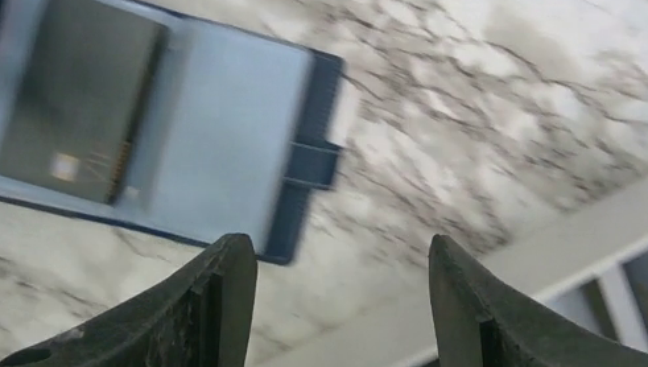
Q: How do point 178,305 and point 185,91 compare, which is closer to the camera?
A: point 178,305
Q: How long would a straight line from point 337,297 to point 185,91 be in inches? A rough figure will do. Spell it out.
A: five inches
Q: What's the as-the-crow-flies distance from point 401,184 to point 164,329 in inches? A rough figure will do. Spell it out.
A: eight inches
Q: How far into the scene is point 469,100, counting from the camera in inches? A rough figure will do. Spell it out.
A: eleven inches
